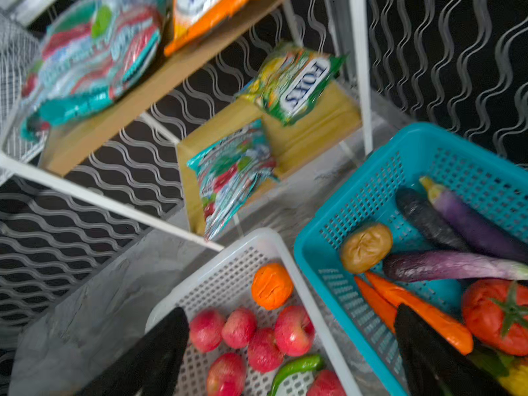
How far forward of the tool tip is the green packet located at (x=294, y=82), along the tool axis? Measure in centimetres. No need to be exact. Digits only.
29
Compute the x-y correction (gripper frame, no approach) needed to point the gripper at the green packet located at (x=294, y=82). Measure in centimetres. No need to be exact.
right 1 and up 8
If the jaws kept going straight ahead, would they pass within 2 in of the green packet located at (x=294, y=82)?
no
